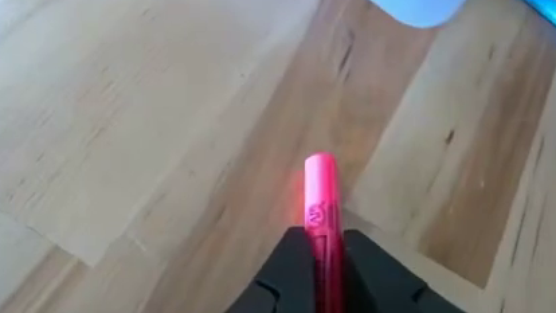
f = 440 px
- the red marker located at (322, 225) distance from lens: 9 centimeters
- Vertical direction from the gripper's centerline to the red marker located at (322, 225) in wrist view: up
